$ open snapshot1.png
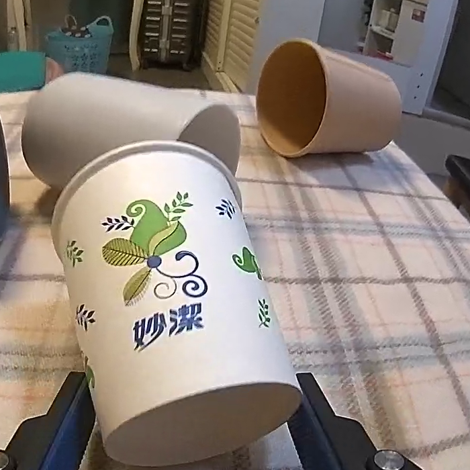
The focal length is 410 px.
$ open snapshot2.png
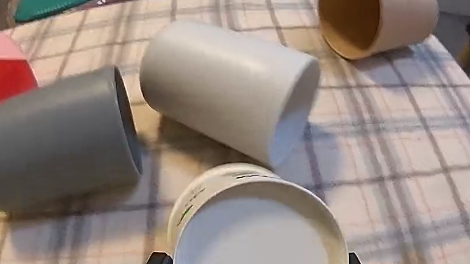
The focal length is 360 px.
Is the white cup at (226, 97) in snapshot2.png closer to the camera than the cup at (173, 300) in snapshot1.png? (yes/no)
No
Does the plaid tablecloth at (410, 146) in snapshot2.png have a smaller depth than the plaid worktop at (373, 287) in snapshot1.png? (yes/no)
No
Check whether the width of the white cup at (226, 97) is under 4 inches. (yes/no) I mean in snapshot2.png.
Yes
